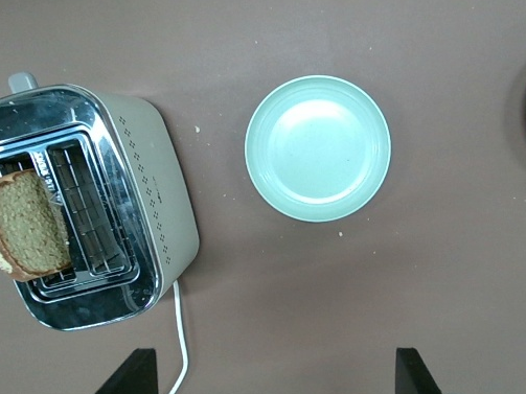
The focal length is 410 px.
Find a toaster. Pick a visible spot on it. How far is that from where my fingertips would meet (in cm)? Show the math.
Where the fingertips would meet: pixel (278, 357), depth: about 16.4 cm
Toaster: pixel (101, 152), depth: about 39.4 cm
Ahead = object depth - fingertip depth = 39.4 - 16.4 = 23.0 cm
Right of the fingertips: about -18.7 cm
Down from the fingertips: about -11.3 cm
Total distance = sqrt(ahead^2 + right^2 + down^2) = sqrt(23.0^2 + (-18.7)^2 + (-11.3)^2) = 31.7 cm
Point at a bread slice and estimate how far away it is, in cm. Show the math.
Position in the image: (22, 228)
Edge pixels: (0, 177), (43, 275)
Apparent span = sqrt((43 - 0)^2 + (275 - 177)^2) = 107 px
Real span: about 10.1 cm
Depth = focal length * real span / apparent span = 410 * 10.1 / 107 = 38.7 cm
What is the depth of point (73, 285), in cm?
41.9
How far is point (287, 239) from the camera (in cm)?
59.6
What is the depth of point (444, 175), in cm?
58.1
